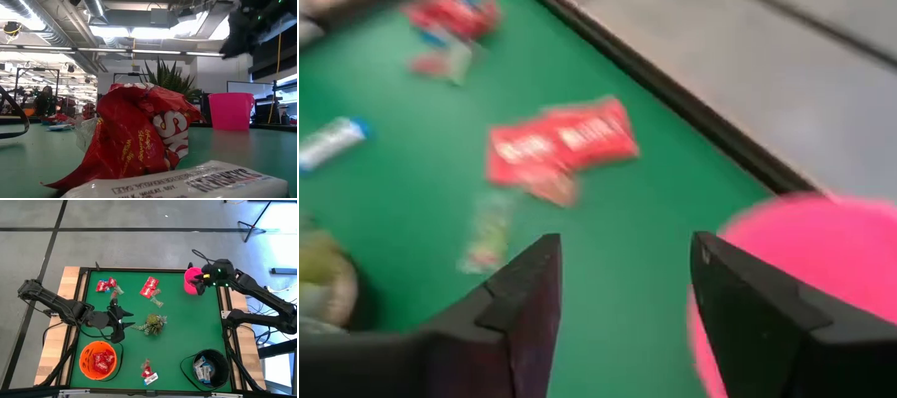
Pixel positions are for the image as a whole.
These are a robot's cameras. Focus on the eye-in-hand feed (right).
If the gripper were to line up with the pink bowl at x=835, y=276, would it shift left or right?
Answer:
right
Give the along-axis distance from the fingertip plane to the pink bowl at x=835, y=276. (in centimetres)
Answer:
10.7 cm more.
